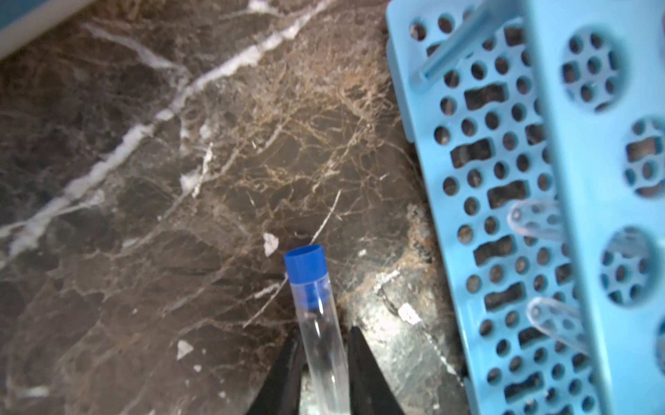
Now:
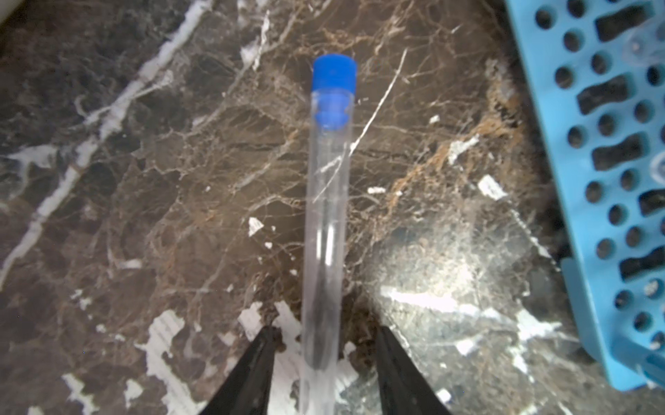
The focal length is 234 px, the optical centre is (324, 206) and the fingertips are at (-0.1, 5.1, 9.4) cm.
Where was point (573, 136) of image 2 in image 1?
[471, 282]
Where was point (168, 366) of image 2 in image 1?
out of view
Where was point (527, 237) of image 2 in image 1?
[437, 356]
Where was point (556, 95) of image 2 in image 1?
[458, 249]
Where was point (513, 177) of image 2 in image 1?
[427, 305]
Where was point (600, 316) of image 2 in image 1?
out of view
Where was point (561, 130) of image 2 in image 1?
[461, 277]
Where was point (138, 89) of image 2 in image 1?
[62, 206]
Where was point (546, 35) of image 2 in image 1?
[451, 200]
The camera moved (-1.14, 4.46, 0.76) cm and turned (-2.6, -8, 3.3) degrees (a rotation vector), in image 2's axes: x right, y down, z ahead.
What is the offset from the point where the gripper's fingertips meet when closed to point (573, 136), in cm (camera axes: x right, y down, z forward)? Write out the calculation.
In image 1: (471, 282)
Lens distortion: small
Corrected for the turn = (471, 282) rotated by (2.6, 8, -3.3) degrees = (523, 268)
Parallax in y = 268 - 136 = 132 px
Pixels from centre = 268 - 206 = 62 px
Depth = (focal length * move down - pixels from centre * move ahead) / parallax = (234 * 4.46 - 62 * 0.76) / 132 = (1043.64 - 47.12) / 132 = 996.52 / 132 = 7.5 cm
Right of the camera ≈ 8.1 cm
Down from the camera ≈ -2.1 cm
Offset = (right, down, depth) - fingertips = (8.1, -2.1, 7.5) - (-0.1, 5.1, 9.4) = (8.2, -7.2, -1.9) cm
Would the fingertips close on that exact spot? no
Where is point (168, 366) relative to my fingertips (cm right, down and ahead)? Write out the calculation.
In image 1: out of view, so can't triangulate
Depth by eye ≈ 10.0 cm
Right of the camera ≈ -6.7 cm
Down from the camera ≈ 6.4 cm
Offset = (right, down, depth) - fingertips = (-6.7, 6.4, 10.0) - (-0.1, 5.1, 9.4) = (-6.6, 1.3, 0.6) cm
Would the fingertips close on that exact spot? no
